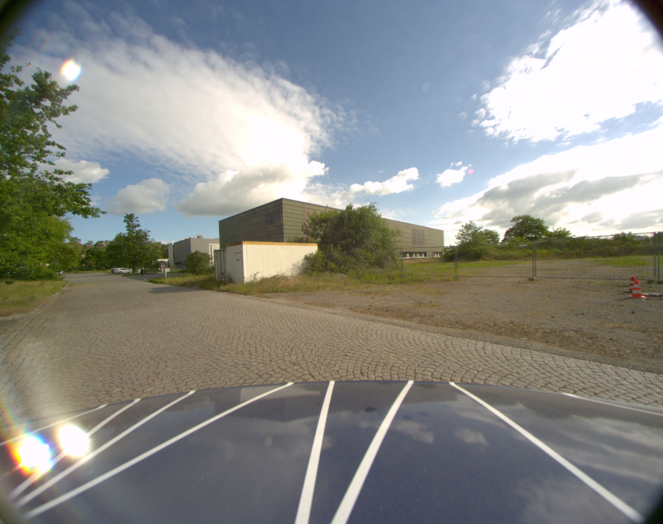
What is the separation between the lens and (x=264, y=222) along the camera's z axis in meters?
36.6

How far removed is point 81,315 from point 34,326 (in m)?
1.15

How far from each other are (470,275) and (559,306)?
9331 millimetres

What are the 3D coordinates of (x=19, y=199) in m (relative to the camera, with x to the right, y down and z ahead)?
(-11.16, -2.30, 8.29)

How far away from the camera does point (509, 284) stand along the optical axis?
444 inches

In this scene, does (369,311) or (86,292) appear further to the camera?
(86,292)

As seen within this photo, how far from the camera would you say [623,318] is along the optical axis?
5436 mm

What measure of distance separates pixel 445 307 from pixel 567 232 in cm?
7468

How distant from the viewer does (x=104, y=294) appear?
1539cm

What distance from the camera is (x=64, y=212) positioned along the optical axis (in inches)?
361

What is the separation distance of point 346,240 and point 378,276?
7.07m

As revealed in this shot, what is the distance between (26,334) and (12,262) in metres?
3.72

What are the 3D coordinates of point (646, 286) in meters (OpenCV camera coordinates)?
(12.22, 0.84, 9.07)

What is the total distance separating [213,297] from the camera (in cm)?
1129

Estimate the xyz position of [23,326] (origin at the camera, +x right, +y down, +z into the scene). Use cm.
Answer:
(-987, 197, 742)

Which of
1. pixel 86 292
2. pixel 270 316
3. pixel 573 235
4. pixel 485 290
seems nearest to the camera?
pixel 270 316

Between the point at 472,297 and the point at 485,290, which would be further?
the point at 485,290

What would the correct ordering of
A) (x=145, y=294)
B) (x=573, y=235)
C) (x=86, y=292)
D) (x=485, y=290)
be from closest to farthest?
(x=485, y=290) → (x=145, y=294) → (x=86, y=292) → (x=573, y=235)

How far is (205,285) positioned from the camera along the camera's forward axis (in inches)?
655

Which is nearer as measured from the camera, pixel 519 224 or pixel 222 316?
pixel 222 316

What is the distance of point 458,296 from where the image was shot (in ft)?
29.5

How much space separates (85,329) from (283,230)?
90.0 ft

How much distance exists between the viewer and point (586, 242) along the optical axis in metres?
49.4
